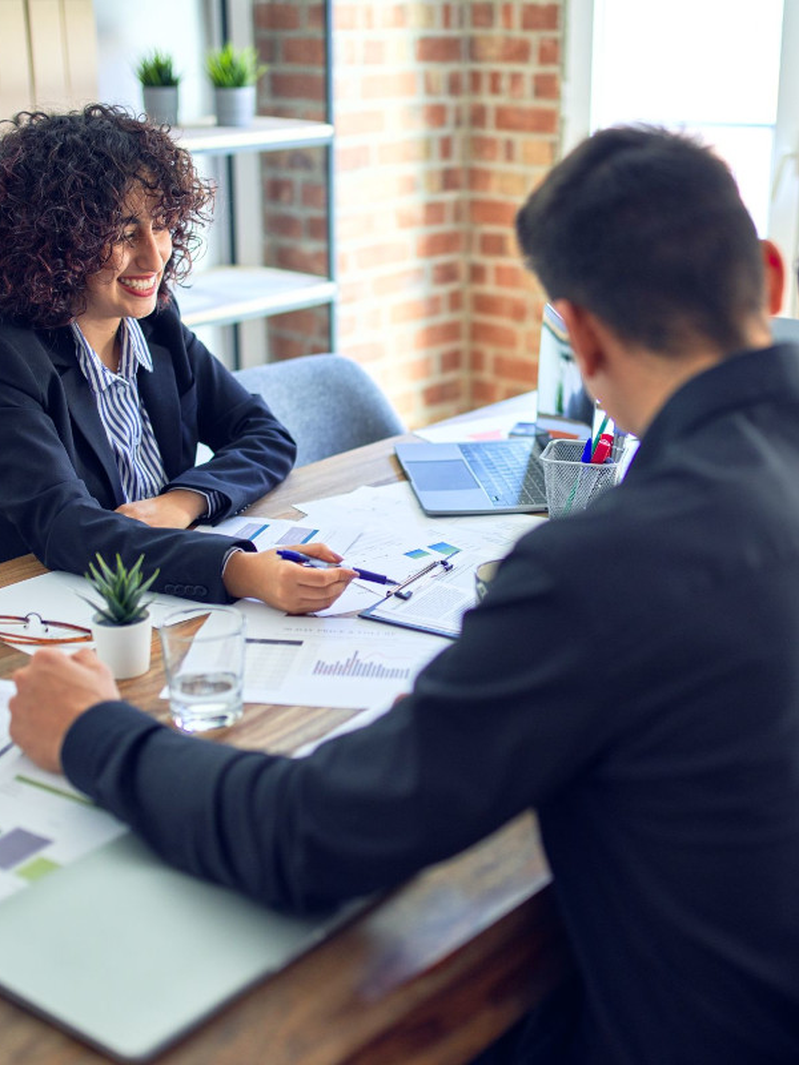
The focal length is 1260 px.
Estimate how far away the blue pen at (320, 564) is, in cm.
155.0
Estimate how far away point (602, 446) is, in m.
1.799
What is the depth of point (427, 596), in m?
1.518
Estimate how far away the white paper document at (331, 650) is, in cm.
136.4
